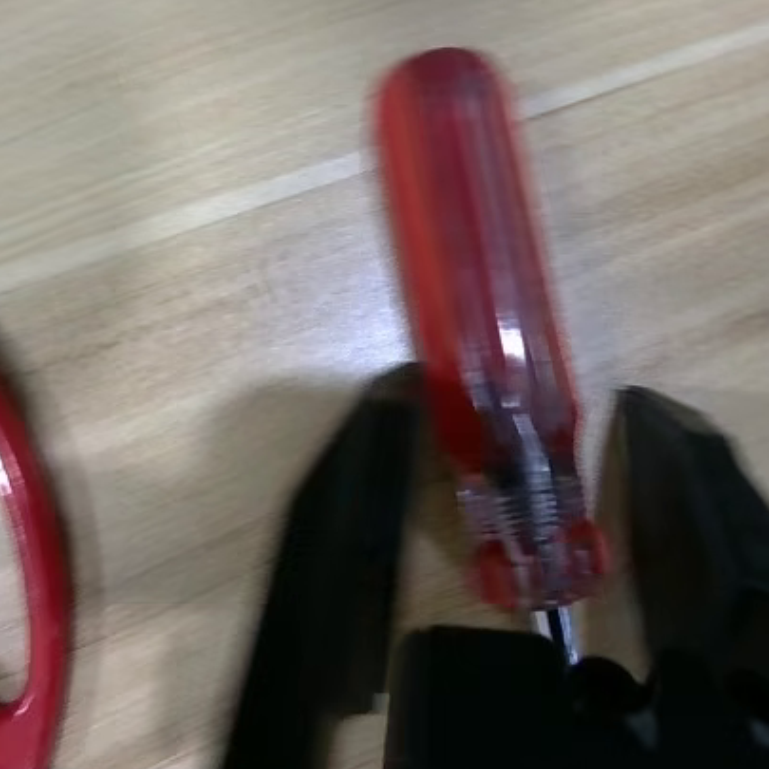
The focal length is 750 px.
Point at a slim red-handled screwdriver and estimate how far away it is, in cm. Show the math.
Position in the image: (487, 390)
Edges: (422, 54), (549, 611)
Span in pixels = √((549 - 422)² + (611 - 54)²) = 571 px
Actual span ≈ 8.2 cm
Depth = focal length × actual span / span in pixels = 750 × 8.2 / 571 = 10.8 cm
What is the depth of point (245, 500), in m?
0.121
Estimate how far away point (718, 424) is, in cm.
12.4
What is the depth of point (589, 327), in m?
0.125
